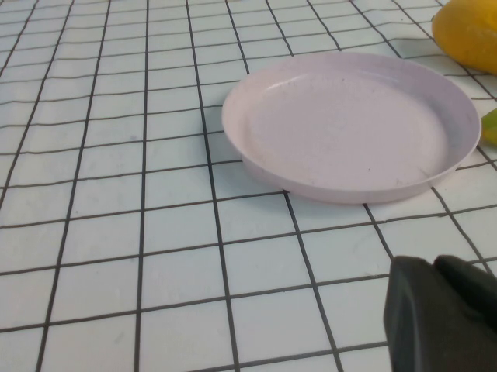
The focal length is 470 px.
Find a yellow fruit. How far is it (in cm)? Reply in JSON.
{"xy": [489, 120], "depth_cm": 32.5}
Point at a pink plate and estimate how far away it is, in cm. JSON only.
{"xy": [330, 127], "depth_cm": 36.0}
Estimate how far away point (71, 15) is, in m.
0.566
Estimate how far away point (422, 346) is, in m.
0.071
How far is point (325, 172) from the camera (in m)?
0.321
